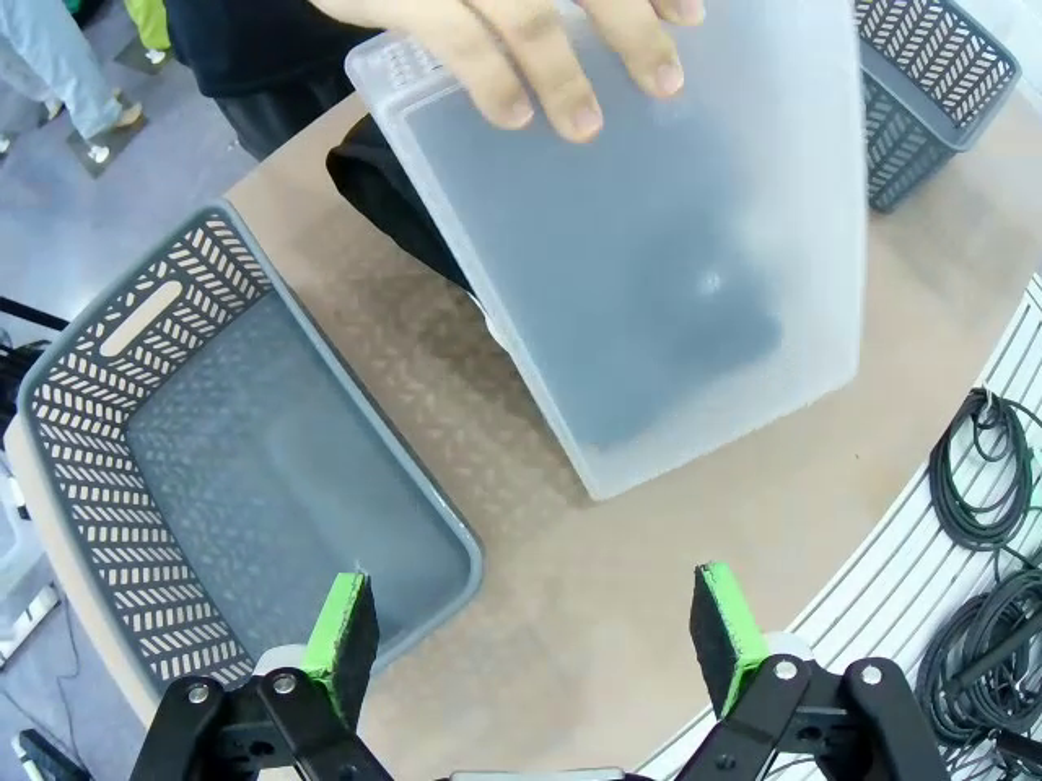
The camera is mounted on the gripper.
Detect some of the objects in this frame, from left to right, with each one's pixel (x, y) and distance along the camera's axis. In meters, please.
1. gray plastic basket: [214, 466], 0.425 m
2. gray plastic basket: [933, 80], 0.454 m
3. coiled black cable: [993, 526], 0.504 m

